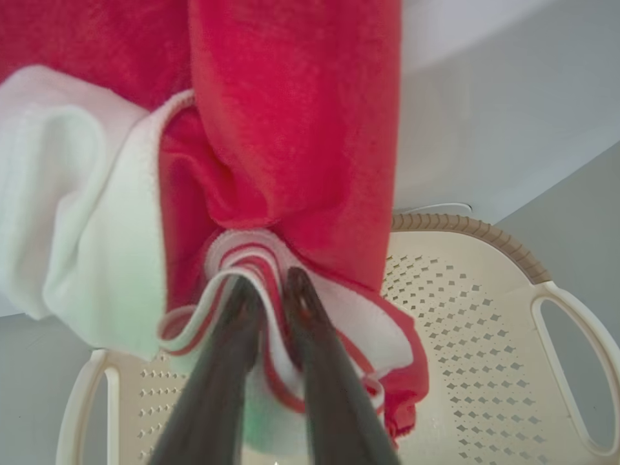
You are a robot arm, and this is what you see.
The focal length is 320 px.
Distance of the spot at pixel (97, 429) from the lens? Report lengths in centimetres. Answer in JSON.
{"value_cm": 21.5}
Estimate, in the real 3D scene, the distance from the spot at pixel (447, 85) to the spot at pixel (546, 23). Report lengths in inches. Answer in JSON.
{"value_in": 1.6}
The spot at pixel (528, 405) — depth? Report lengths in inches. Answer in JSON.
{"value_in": 7.9}
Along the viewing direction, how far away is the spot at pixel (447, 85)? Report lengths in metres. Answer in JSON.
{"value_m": 0.157}
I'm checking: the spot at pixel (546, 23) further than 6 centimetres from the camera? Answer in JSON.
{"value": true}
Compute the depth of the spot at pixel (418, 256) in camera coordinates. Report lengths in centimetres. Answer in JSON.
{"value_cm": 25.8}
